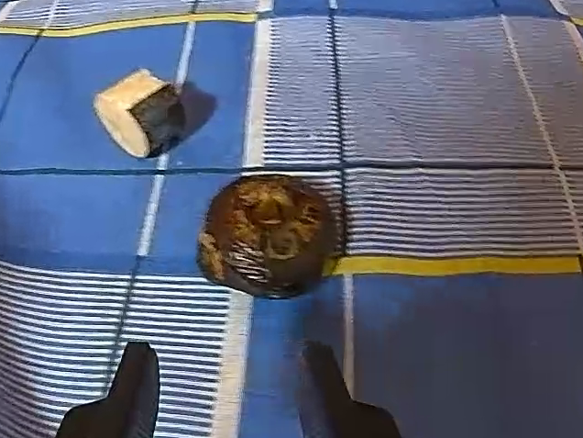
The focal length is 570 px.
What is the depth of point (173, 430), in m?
0.170
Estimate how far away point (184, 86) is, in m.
0.272
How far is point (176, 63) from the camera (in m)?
0.283
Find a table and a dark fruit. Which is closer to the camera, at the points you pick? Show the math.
Table: at (515, 118), depth ≈ 22.9 cm
Dark fruit: at (269, 235), depth ≈ 18.6 cm
Compare the depths: 18.6 < 22.9
Closer to the camera: dark fruit
